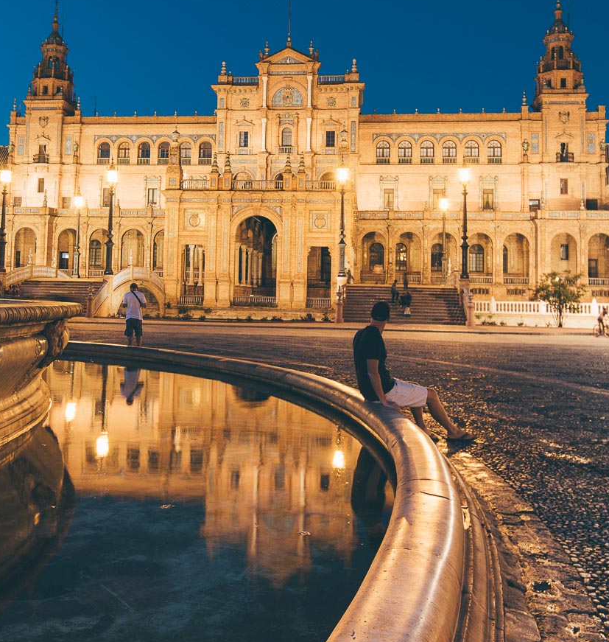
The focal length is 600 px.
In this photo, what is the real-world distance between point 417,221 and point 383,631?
4922cm

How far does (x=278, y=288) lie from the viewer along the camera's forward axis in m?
38.0

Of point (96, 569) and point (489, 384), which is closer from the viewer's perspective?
point (96, 569)

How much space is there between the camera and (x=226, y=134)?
53.1 metres

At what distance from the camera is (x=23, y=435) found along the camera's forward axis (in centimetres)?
487

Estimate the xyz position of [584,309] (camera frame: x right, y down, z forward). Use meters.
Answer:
(15.83, -0.66, 34.94)

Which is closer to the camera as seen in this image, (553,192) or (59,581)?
(59,581)

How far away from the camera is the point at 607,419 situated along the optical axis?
657 cm

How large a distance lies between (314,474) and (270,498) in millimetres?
597

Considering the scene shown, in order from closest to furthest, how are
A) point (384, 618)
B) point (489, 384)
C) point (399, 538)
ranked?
point (384, 618) → point (399, 538) → point (489, 384)

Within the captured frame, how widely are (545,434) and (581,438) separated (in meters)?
0.31

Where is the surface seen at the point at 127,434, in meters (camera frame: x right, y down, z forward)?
(-1.50, 0.95, 5.02)

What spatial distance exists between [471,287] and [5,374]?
45.3m

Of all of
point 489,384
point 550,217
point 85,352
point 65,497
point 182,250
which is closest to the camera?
point 65,497

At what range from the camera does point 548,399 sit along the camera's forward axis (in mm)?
7939

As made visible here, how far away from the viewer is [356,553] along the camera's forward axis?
9.20ft

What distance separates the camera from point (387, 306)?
496 centimetres

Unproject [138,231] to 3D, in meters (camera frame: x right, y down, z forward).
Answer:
(-15.01, -8.06, 54.17)

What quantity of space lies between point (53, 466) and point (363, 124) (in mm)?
55439

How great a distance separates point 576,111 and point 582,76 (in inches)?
226

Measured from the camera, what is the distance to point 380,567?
208 cm

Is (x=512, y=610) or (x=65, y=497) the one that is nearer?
(x=512, y=610)

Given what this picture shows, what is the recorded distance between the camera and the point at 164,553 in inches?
106
